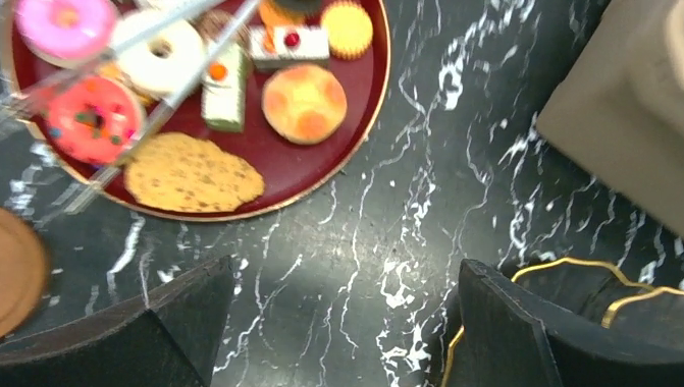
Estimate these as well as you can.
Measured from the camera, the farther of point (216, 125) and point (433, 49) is point (433, 49).
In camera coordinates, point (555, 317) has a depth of 8.9 centimetres.
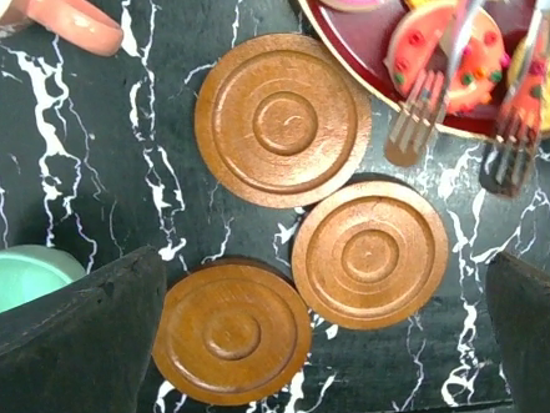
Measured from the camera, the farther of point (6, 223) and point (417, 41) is point (6, 223).
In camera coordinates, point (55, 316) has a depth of 9.8 centimetres.
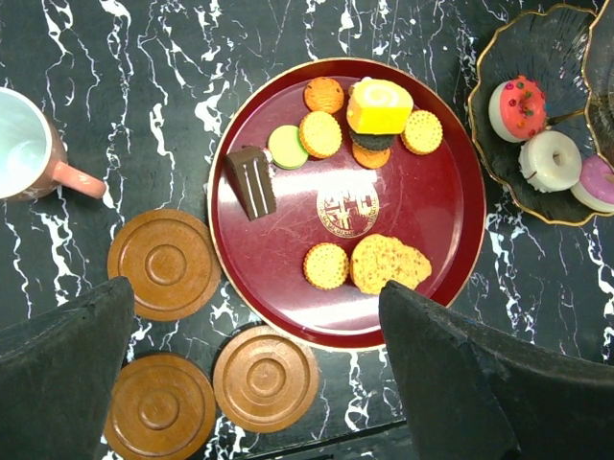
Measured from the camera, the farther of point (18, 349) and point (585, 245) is point (585, 245).
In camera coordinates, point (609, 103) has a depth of 39.3 centimetres.
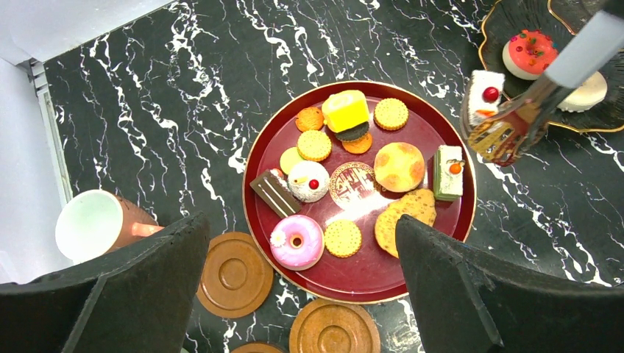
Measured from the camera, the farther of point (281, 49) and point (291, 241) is point (281, 49).
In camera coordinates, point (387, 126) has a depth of 44.4 centimetres.
